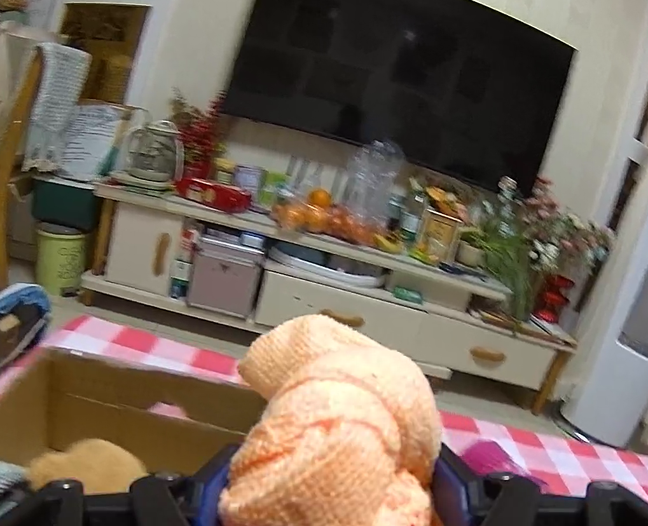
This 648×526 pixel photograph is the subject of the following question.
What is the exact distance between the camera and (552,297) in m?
1.681

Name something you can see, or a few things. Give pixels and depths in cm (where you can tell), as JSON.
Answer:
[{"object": "tan plush toy", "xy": [86, 463], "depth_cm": 21.2}, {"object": "open cardboard box", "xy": [105, 399], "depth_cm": 31.4}, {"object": "bunched orange knitted cloth", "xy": [340, 456]}, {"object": "TV cabinet", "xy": [340, 284], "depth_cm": 146.4}]

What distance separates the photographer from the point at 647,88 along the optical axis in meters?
1.522

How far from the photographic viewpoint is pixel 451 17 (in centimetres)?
149.1

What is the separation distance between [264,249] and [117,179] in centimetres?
54.4

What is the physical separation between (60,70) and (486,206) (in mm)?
1542

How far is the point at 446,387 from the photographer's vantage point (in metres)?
1.581

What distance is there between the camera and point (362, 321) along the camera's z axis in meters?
1.479

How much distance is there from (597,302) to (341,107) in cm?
113.2

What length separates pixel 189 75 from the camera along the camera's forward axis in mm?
1585

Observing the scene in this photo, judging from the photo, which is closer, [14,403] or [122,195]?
[14,403]

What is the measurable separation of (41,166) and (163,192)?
44.3 centimetres

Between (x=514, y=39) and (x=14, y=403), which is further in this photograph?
(x=514, y=39)

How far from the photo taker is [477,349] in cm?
151.1

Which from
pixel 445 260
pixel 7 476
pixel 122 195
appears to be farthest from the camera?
pixel 445 260

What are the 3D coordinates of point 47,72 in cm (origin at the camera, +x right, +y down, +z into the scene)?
(-82.7, -61.2, 117.8)

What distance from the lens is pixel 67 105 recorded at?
1404 millimetres

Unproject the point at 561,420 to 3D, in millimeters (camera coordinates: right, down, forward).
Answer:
(896, 567, 1550)
